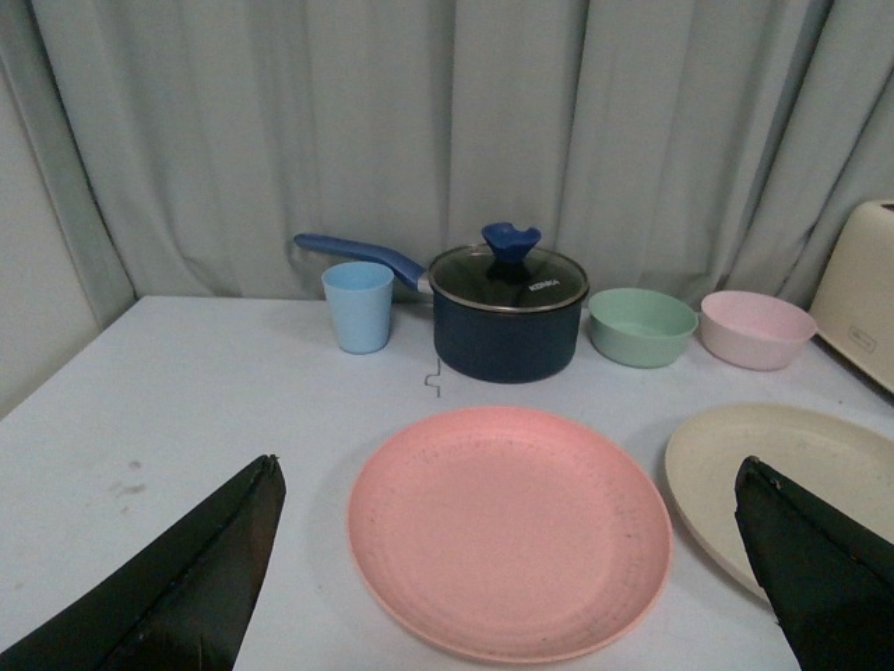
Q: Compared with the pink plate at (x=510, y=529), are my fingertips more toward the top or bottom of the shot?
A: top
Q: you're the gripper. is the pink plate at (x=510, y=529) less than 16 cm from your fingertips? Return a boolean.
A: false
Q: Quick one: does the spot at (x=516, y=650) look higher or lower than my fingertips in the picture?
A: lower
